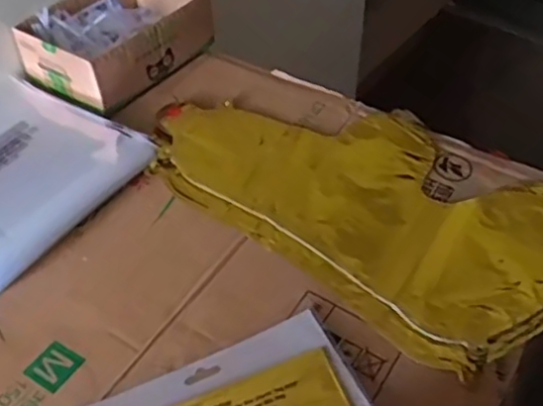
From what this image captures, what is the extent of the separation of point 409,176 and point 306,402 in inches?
10.61

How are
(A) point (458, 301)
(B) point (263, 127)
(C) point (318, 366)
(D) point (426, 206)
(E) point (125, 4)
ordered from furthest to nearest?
(E) point (125, 4), (B) point (263, 127), (D) point (426, 206), (A) point (458, 301), (C) point (318, 366)

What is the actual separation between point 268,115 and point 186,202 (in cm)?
15.3

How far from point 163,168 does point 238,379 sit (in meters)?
0.24

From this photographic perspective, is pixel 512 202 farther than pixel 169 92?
No

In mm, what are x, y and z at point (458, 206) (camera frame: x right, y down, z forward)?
(177, 3, 631)

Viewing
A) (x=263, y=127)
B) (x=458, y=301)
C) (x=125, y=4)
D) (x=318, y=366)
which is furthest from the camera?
(x=125, y=4)

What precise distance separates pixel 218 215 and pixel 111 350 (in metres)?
0.16

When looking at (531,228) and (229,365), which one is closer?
(229,365)

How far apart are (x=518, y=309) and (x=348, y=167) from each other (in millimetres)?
203

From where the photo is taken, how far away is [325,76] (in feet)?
4.95

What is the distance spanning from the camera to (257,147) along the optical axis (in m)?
0.68

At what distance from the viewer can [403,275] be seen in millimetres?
581

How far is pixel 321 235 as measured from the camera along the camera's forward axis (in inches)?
23.51

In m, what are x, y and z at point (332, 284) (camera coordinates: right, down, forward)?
(0.052, 0.069, 0.566)

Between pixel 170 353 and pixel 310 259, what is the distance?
0.14 m

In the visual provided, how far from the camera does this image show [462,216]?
0.62m

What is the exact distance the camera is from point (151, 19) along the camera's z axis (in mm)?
836

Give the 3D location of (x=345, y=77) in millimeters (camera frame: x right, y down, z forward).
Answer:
(170, -289, 1529)

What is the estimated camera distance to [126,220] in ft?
2.05

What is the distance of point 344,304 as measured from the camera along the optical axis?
55.5 centimetres

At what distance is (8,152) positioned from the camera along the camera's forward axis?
66.2cm

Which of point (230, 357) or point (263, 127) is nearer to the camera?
point (230, 357)
